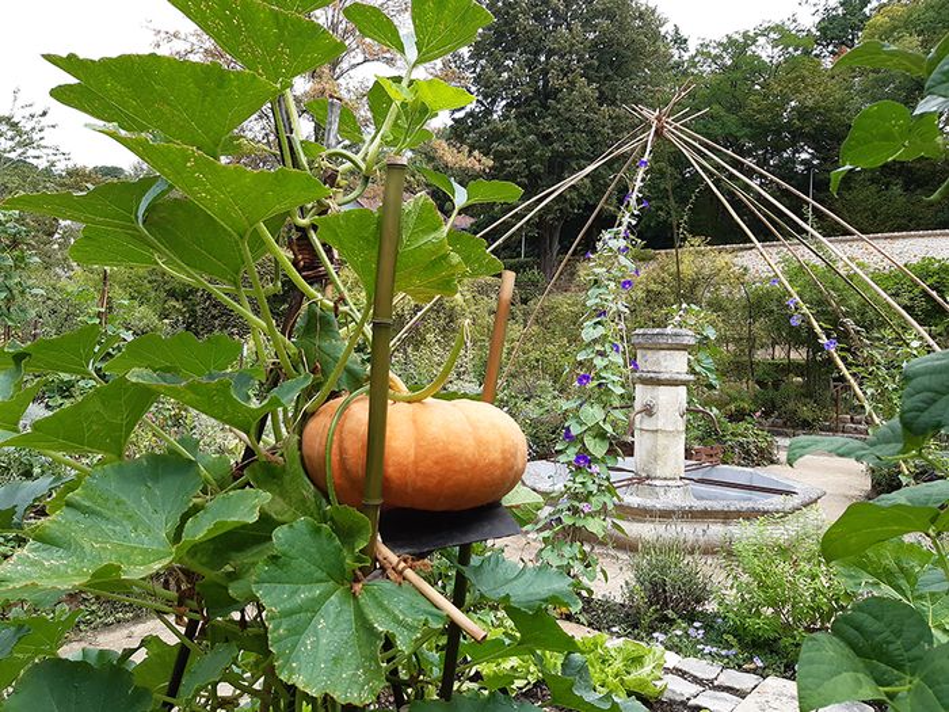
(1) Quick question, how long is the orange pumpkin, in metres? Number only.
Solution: 0.35
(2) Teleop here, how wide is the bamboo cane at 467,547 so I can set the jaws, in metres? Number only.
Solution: 0.02
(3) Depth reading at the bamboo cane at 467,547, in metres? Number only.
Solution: 1.64
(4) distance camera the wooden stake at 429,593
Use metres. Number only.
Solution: 1.38
